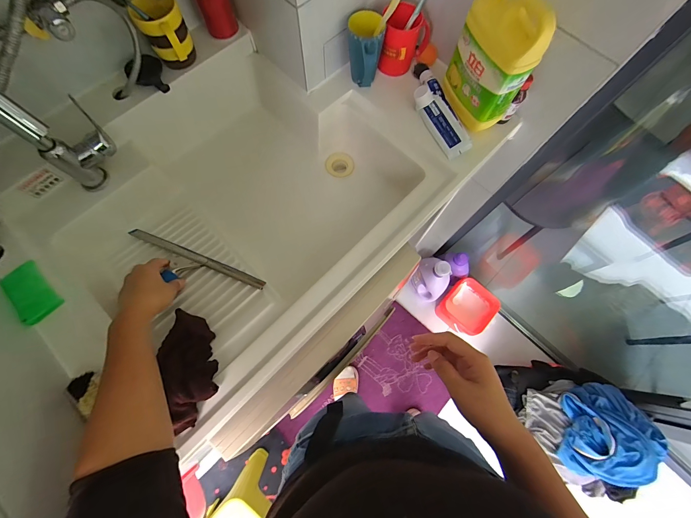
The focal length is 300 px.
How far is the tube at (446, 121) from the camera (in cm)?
60.9
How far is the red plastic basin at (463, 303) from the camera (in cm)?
140.6
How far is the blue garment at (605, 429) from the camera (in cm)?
107.3
